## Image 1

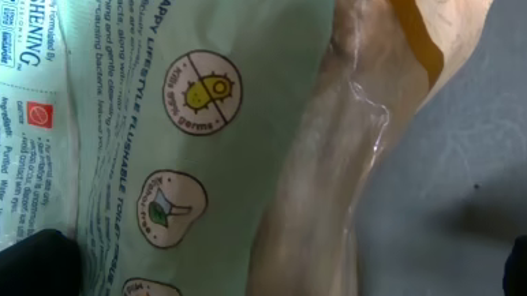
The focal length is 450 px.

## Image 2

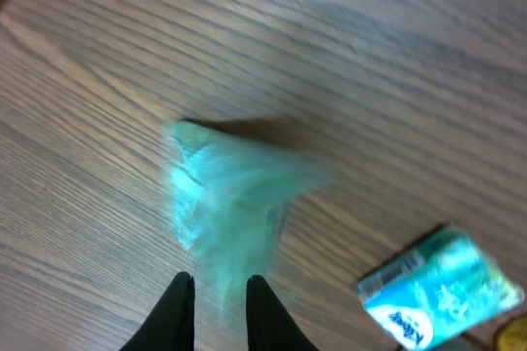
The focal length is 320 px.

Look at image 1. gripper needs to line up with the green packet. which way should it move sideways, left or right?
left
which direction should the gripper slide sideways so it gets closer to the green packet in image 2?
right
